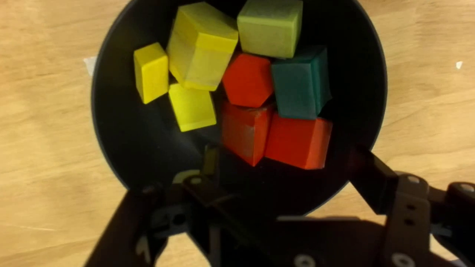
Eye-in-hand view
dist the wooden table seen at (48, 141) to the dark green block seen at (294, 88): 7.8 inches.
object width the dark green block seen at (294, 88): 1.5 inches.
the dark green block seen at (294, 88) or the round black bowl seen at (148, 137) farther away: The round black bowl.
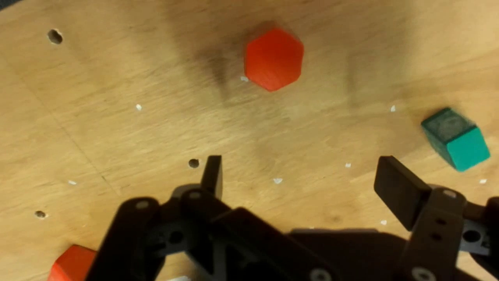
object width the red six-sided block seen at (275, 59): 1.5 inches.
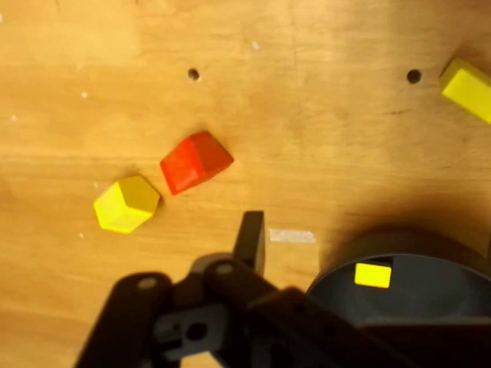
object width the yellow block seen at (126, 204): 2.2 inches.
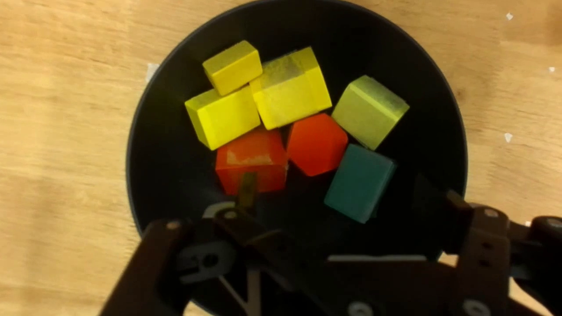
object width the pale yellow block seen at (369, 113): 1.4 inches.
